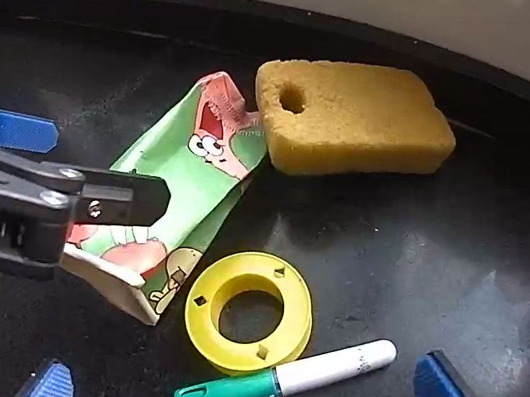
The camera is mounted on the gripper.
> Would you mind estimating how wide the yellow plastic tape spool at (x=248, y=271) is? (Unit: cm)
6
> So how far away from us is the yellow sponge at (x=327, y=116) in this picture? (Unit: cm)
20
